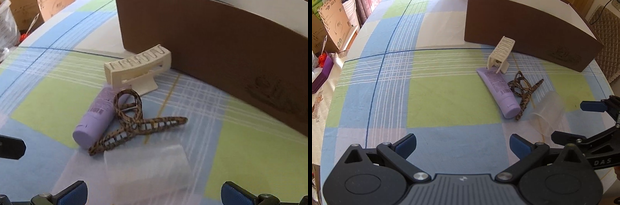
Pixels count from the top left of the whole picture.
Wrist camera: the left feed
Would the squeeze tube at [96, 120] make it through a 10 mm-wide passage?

No

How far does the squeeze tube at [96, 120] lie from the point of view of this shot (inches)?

It's about 8.5 in away.

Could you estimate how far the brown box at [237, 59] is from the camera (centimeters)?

21.4 cm or so.

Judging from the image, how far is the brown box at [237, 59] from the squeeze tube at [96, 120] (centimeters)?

That's roughly 17.4 cm.

